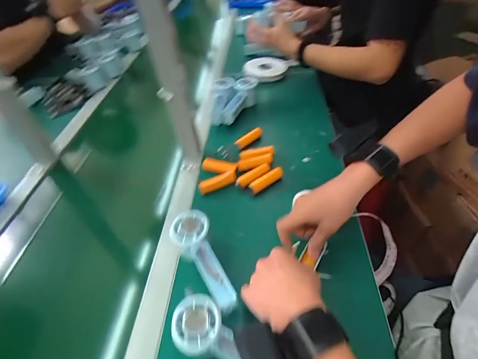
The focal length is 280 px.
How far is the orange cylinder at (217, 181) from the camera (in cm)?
53.7
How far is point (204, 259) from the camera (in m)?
0.383
